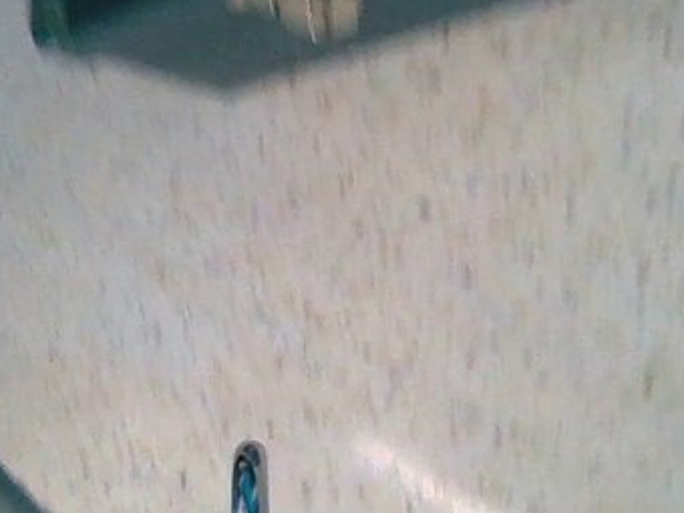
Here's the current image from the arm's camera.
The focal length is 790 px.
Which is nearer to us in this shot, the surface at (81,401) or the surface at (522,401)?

The surface at (522,401)

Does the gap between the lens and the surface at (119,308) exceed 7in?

Yes

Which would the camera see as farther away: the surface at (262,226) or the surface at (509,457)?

The surface at (262,226)

